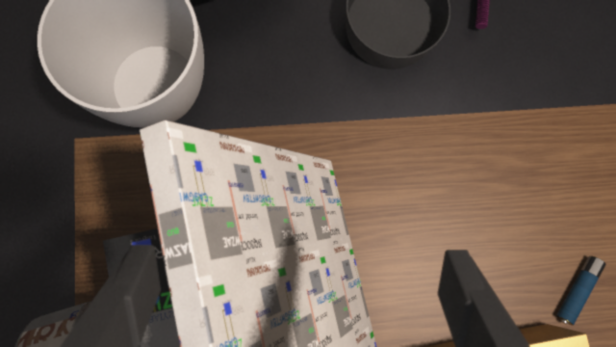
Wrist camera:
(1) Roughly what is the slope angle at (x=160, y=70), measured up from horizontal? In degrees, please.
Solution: 0 degrees.
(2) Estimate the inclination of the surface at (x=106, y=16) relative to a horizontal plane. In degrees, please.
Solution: 81 degrees.
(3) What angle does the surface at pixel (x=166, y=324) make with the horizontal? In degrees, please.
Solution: 0 degrees.
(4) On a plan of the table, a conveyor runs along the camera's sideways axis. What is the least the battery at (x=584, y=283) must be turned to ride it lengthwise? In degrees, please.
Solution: 57 degrees.
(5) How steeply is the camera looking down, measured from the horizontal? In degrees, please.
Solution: 80 degrees.
